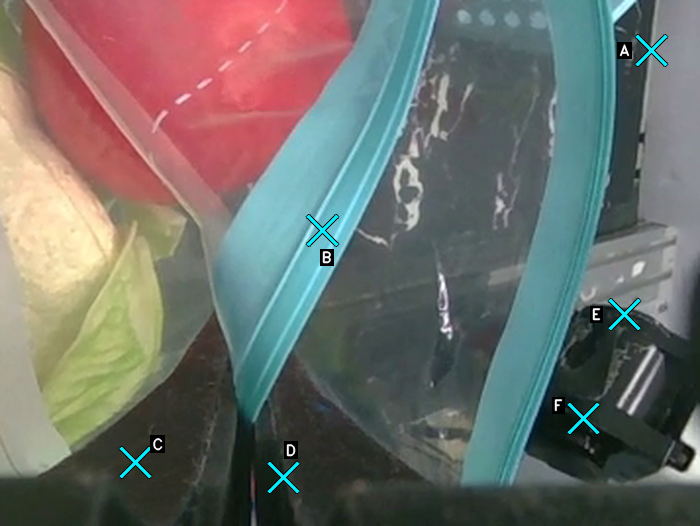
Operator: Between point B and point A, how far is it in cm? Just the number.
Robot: 67.7
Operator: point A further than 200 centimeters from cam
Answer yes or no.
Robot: No.
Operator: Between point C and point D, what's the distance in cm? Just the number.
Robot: 1.5
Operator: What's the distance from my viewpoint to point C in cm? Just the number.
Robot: 8.3
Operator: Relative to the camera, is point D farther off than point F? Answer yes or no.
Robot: No.
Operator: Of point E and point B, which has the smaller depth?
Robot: point B
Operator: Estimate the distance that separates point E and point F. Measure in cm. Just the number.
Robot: 6.1
